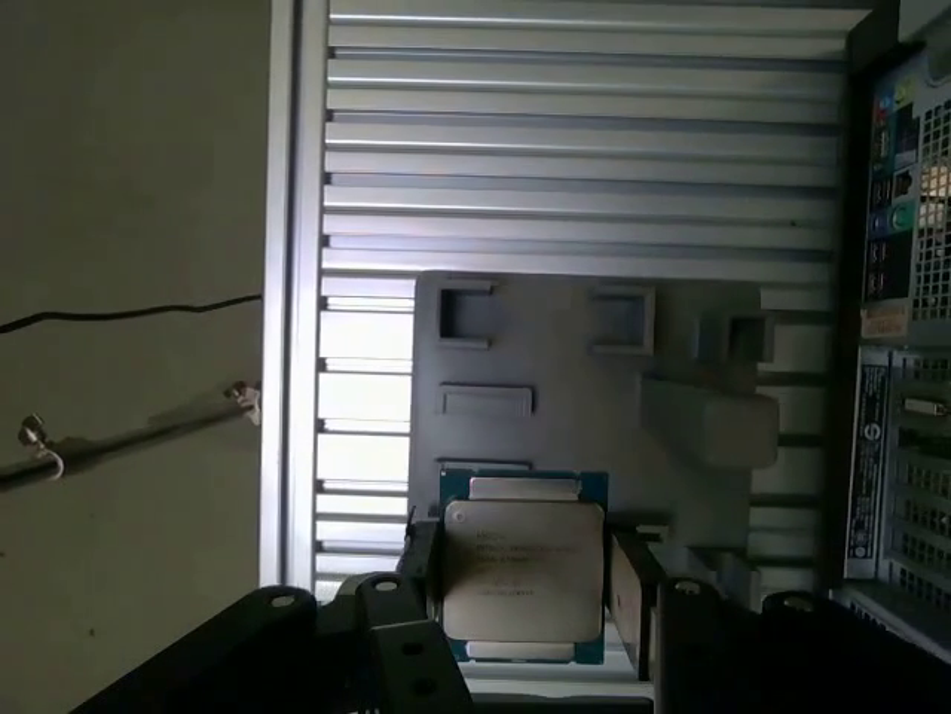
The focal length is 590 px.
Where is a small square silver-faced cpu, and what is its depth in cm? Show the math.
Position in the image: (523, 561)
Endpoints: (523, 502), (523, 658)
Size in the image = 658 - 502 = 156 px
Actual size ~ 4.2 cm
Distance = focal length * actual size / size in the image = 590 * 4.2 / 156 = 15.9 cm
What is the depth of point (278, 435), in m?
0.379
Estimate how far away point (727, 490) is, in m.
0.373
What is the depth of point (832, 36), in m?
0.365
